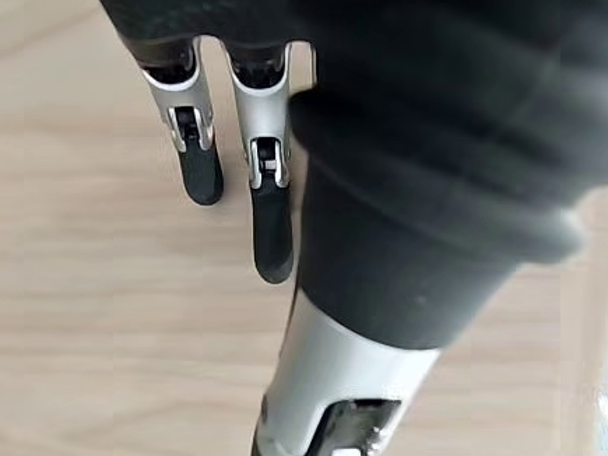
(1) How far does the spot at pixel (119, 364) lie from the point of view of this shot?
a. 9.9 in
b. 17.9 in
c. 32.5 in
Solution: a
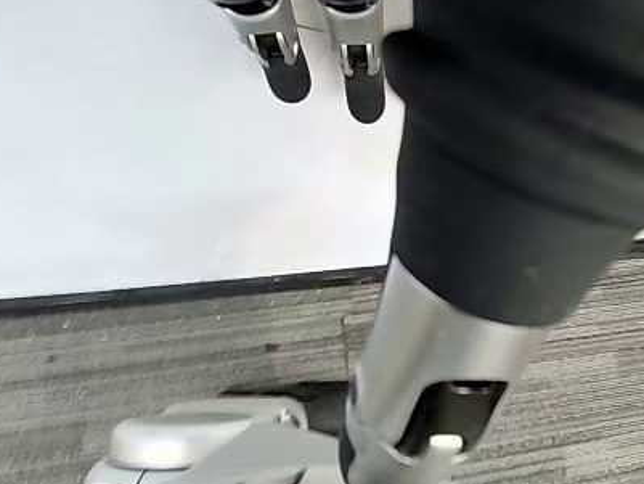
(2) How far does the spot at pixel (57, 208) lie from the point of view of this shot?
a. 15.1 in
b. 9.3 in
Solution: a
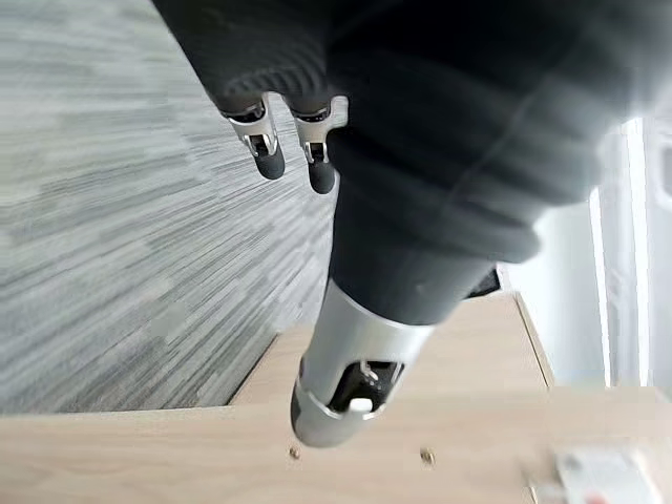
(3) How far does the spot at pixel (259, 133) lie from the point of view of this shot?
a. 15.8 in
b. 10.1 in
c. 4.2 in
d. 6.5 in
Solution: d
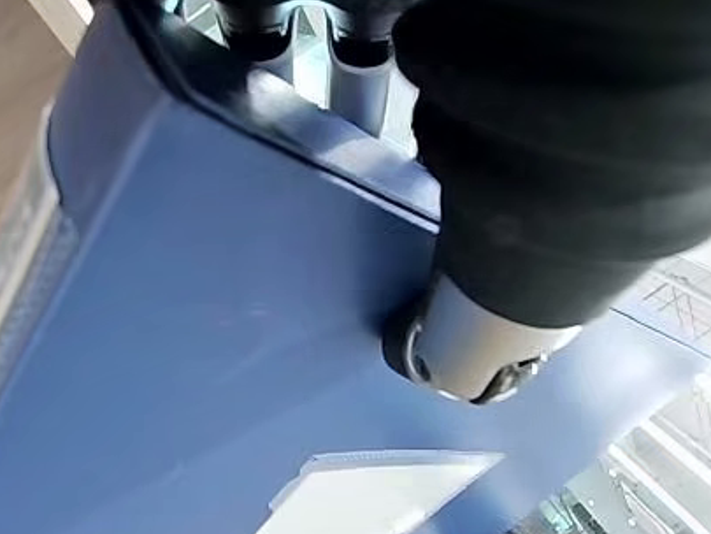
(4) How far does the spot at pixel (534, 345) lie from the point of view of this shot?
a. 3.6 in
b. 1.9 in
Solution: a
